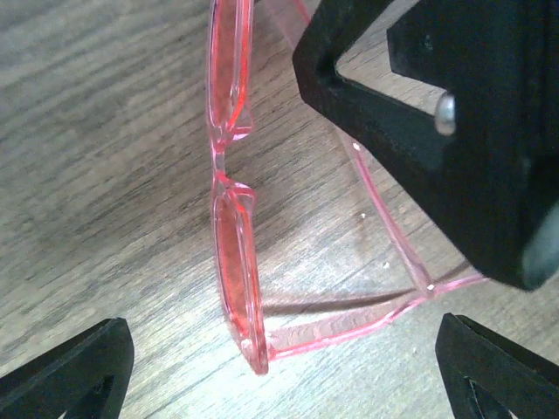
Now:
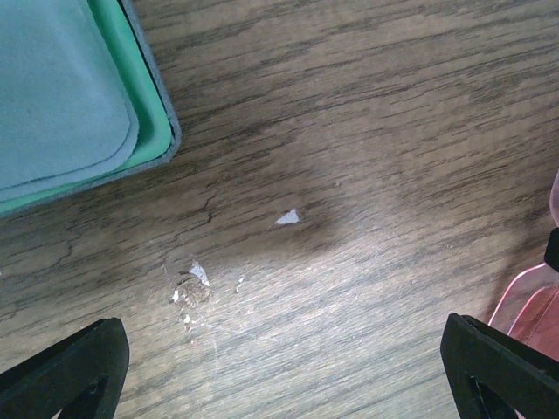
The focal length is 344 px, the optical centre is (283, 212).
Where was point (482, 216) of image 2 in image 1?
[148, 233]
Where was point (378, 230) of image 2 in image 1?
[33, 276]
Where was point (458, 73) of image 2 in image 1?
[52, 113]
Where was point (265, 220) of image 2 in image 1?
out of view
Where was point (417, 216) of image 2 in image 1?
[72, 252]
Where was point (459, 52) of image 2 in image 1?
[43, 94]
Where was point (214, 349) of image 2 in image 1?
out of view
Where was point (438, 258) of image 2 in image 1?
[117, 285]
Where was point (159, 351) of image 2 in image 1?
out of view
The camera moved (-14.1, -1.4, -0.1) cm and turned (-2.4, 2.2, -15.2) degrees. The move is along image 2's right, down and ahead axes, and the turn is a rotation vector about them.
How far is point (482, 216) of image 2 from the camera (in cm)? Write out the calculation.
Same point in image 1: (148, 233)
Lens distortion: small
Corrected for the turn = (148, 233) rotated by (2.4, -2.2, 15.2) degrees = (134, 180)
Parallax in x = 134 - 482 = -348 px
Pixels from centre = 134 - 283 = -149 px
Depth = (focal length × move right - pixels from centre × move ahead) / parallax = (344 × (-14.1) - (-149) × (-0.1)) / (-348) = (-4850.4 - 14.9) / (-348) = -4865.3 / (-348) = 14.0 cm
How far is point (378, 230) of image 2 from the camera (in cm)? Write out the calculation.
Same point in image 1: (33, 276)
Lens distortion: small
Corrected for the turn = (33, 276) rotated by (2.4, -2.2, 15.2) degrees = (7, 192)
Parallax in x = 7 - 378 = -371 px
Pixels from centre = 7 - 283 = -276 px
Depth = (focal length × move right - pixels from centre × move ahead) / parallax = (344 × (-14.1) - (-276) × (-0.1)) / (-371) = (-4850.4 - 27.6) / (-371) = -4878 / (-371) = 13.1 cm
